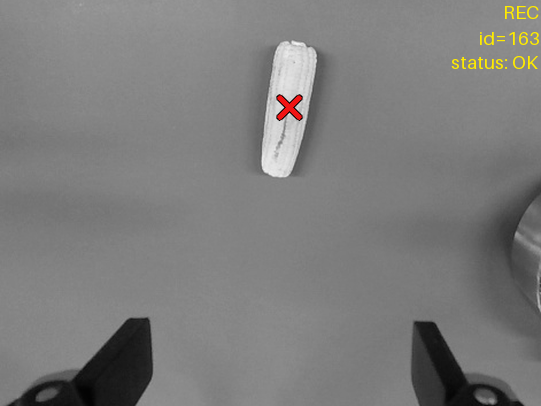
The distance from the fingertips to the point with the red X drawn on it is 13.9 inches.
